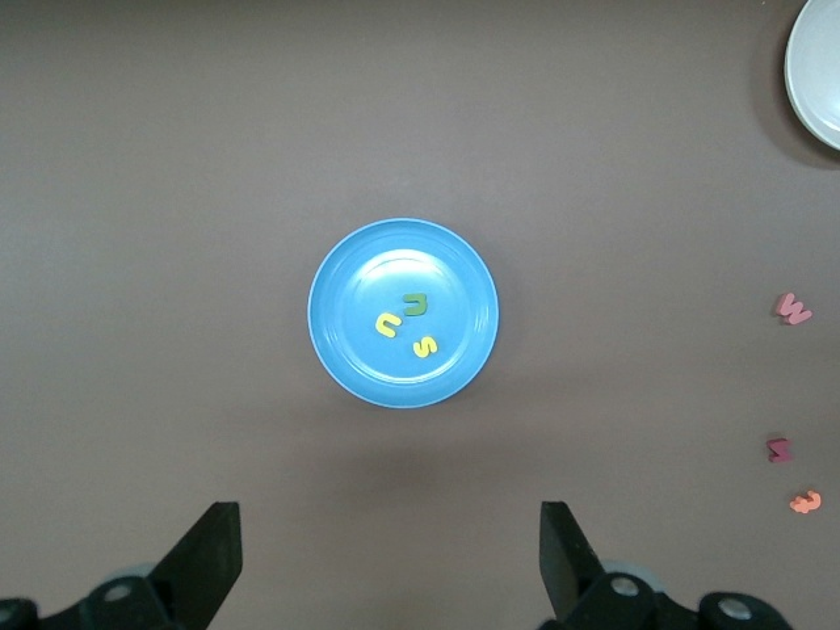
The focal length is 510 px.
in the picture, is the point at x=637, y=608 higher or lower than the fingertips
lower
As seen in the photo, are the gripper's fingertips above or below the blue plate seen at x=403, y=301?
below
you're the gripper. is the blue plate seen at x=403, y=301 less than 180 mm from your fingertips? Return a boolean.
false
